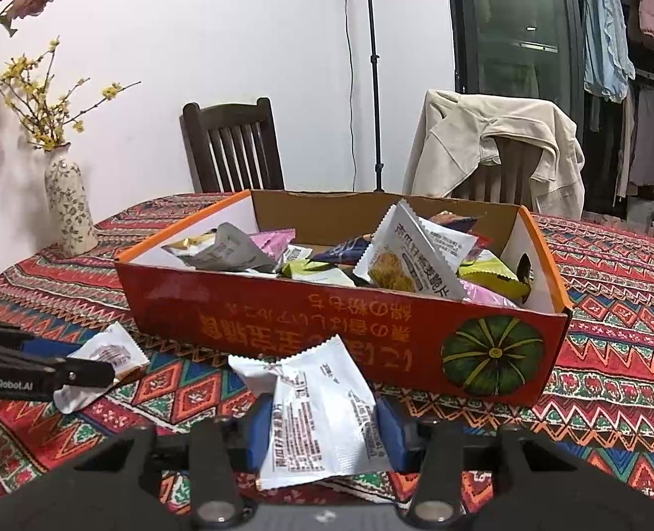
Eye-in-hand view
How far away from the viewer does the point at (120, 166) sit?
A: 0.738 m
B: 0.485 m
-> A: 0.738 m
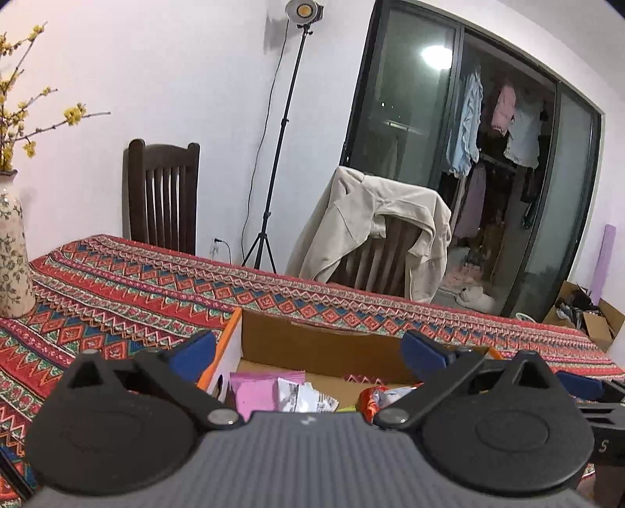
How far away from the viewer does the point at (233, 303) sit?
A: 0.267 m
B: 0.749 m
C: 1.255 m
D: 0.448 m
-> D: 0.448 m
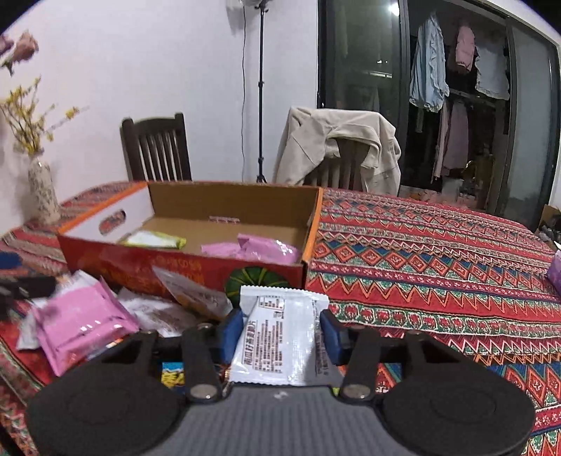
How far away from the viewer does the point at (263, 177) sit?
A: 1.072 m
B: 1.892 m
-> B: 1.892 m
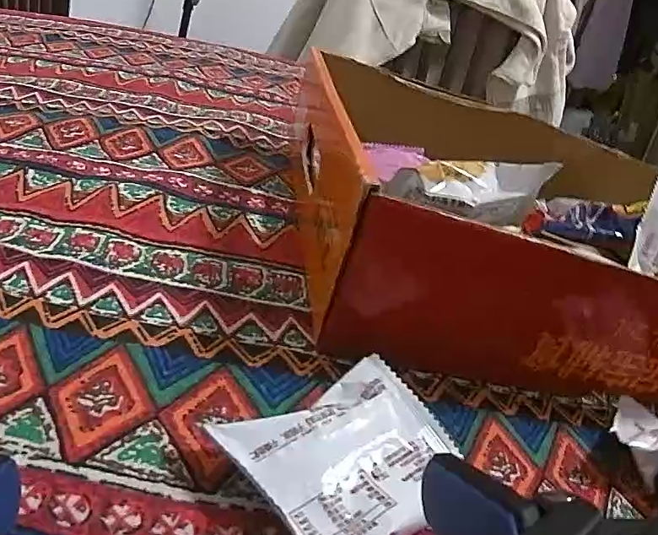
How far away from the viewer does the point at (471, 244) sit?
A: 0.219 m
B: 0.350 m
-> A: 0.219 m
